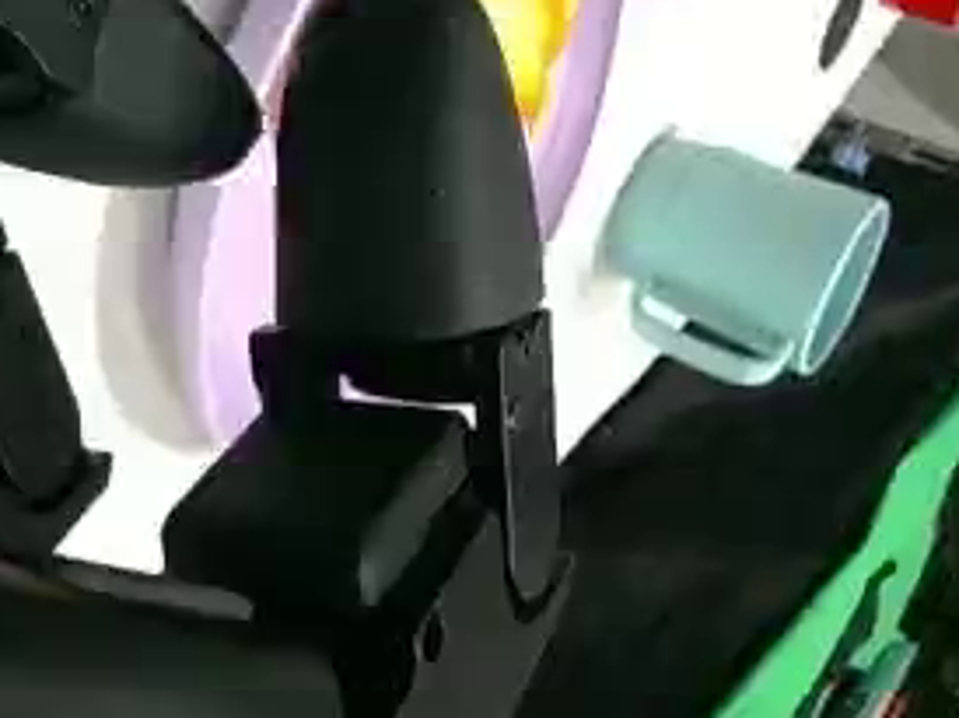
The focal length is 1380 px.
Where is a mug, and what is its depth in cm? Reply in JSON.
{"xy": [747, 257], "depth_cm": 53.9}
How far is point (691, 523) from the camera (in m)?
1.00
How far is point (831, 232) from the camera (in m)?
0.53
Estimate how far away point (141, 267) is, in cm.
30.9
